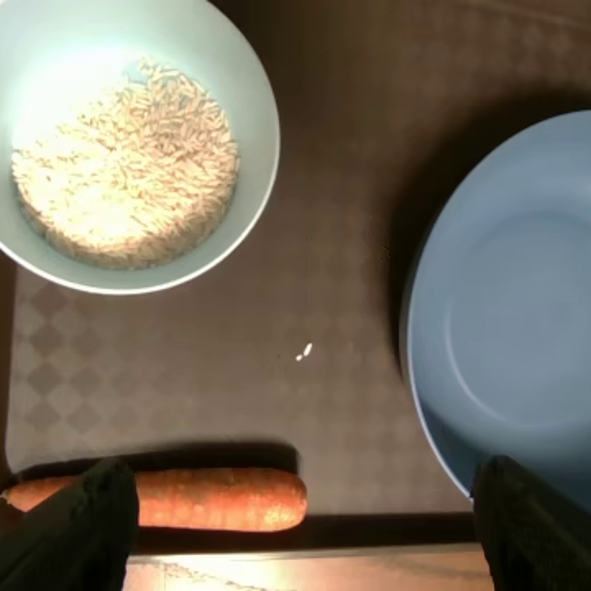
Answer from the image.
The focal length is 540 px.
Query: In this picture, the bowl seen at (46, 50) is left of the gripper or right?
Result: Left.
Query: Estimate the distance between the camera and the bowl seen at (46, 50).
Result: About 21 cm.
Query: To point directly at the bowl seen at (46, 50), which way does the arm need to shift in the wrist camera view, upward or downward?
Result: Up.
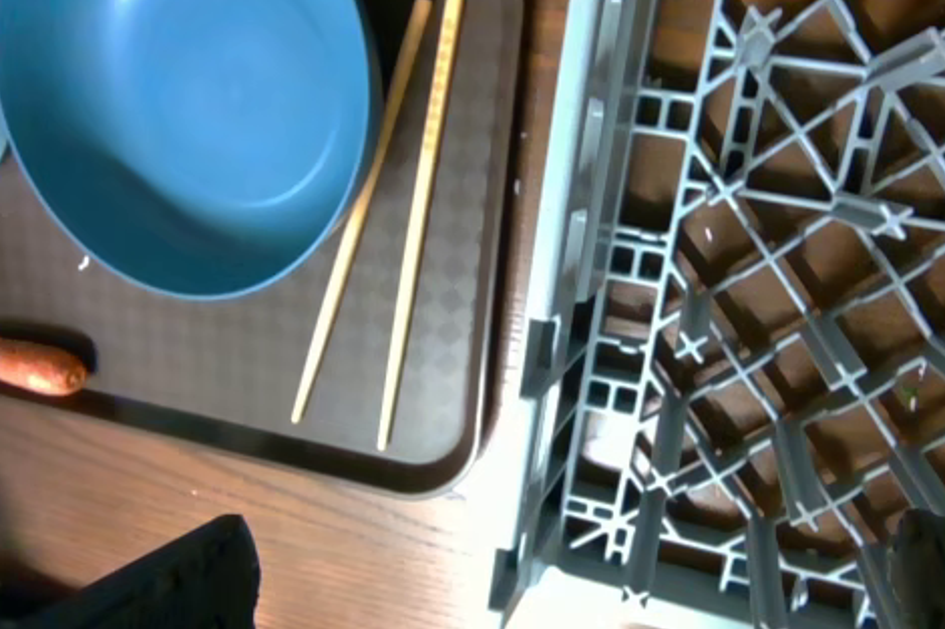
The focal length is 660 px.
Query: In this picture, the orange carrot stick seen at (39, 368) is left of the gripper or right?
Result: Left.
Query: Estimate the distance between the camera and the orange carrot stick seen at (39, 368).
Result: About 39 cm.
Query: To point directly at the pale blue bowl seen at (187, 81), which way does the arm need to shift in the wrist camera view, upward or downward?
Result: Up.
